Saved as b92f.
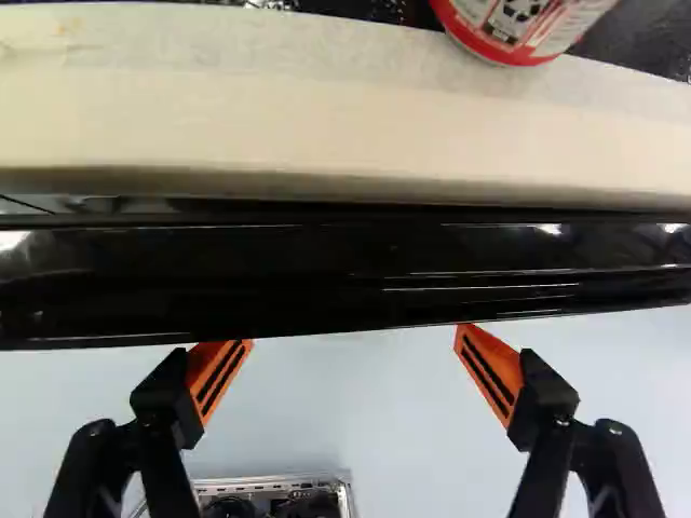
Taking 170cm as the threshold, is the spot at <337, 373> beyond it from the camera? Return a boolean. false
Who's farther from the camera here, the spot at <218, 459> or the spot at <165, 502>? the spot at <218, 459>
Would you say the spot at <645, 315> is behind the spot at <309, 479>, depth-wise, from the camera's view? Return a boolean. true
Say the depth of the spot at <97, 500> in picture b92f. 8.1cm
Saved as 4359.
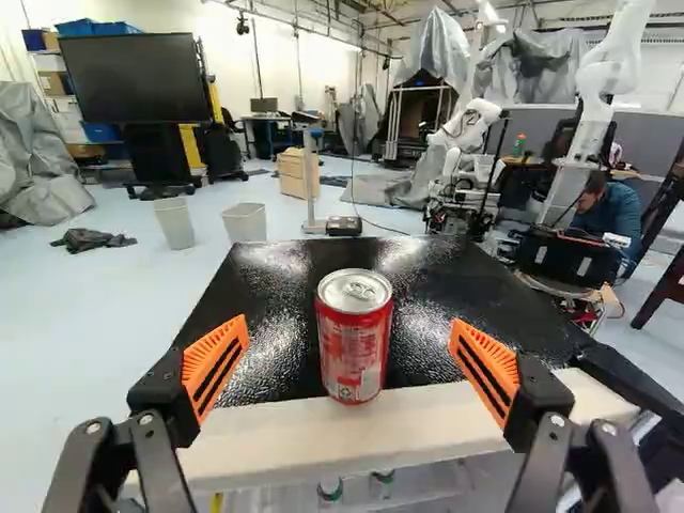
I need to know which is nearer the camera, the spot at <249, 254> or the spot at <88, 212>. the spot at <249, 254>
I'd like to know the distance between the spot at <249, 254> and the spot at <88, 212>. 406.6cm
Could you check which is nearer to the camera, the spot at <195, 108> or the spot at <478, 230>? the spot at <478, 230>
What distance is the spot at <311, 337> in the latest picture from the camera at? 29.1cm
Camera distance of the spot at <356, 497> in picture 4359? 50.4cm
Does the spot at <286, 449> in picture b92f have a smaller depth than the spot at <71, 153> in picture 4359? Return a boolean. true
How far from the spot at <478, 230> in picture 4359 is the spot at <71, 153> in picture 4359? 609.7cm
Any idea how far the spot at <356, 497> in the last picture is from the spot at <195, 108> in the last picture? 386.2cm
